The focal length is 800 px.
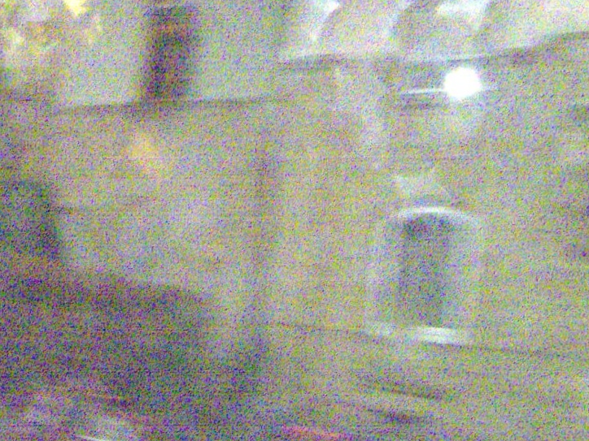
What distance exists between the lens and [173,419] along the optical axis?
8289 millimetres

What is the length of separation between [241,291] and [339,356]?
2.01 meters

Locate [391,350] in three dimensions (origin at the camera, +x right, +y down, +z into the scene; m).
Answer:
(1.46, 1.90, 12.33)

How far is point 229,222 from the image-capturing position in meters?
13.8

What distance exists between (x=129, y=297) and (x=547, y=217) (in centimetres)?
572

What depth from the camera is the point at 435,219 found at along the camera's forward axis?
43.1 ft

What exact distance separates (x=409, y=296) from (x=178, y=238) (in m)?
4.16

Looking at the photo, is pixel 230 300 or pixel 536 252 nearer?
pixel 536 252

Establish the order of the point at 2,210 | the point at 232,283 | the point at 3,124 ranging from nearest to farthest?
the point at 2,210
the point at 232,283
the point at 3,124

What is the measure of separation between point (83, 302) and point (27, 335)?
935mm

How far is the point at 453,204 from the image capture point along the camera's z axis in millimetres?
12683

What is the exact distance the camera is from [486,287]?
12.0 metres

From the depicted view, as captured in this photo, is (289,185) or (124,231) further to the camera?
(124,231)

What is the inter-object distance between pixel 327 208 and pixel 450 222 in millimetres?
1911

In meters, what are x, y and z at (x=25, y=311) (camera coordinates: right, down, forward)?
(-2.86, 0.91, 8.24)

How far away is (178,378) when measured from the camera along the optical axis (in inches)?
330

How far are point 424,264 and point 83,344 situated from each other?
6037mm

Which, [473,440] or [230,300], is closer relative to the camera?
[473,440]

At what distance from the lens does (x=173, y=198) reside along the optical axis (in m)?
14.4

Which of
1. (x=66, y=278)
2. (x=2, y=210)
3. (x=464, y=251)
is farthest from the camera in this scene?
(x=464, y=251)

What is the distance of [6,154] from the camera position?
14733mm

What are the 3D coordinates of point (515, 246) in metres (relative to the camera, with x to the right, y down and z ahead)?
(3.07, 0.39, 11.91)

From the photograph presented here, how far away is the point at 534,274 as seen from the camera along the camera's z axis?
37.3 feet
